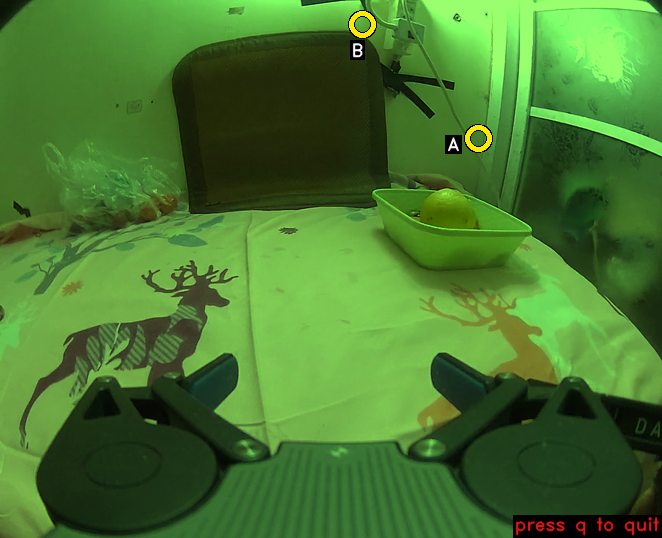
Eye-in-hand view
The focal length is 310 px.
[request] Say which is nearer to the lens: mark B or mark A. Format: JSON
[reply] {"estimate": "mark B"}
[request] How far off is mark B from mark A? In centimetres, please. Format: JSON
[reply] {"estimate_cm": 37.7}
